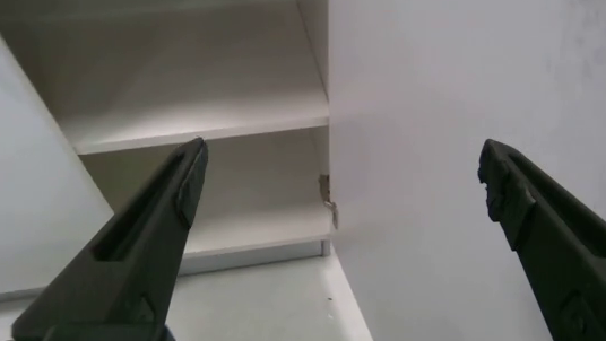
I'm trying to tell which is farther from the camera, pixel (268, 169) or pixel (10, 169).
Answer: pixel (268, 169)
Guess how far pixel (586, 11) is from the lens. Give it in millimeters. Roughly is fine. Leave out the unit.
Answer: 139
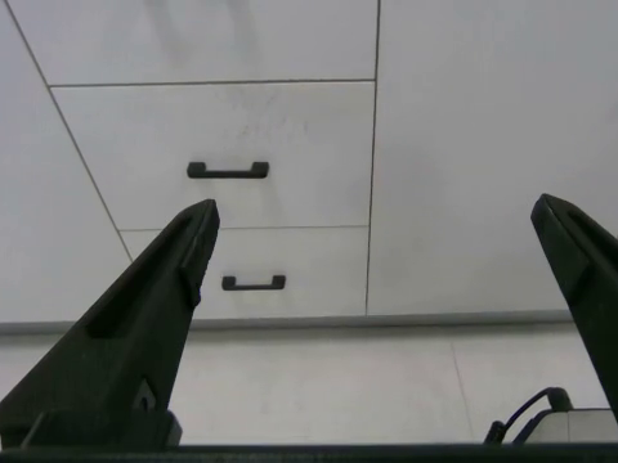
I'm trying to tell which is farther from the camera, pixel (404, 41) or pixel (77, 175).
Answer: pixel (77, 175)
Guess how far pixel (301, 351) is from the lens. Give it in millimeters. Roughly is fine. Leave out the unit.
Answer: 827
